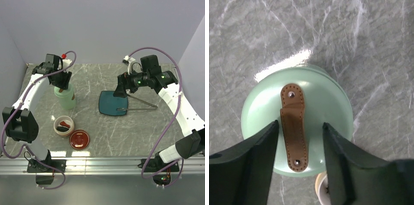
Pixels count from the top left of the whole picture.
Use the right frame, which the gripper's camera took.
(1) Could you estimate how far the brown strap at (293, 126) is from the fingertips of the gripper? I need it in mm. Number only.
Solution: 9
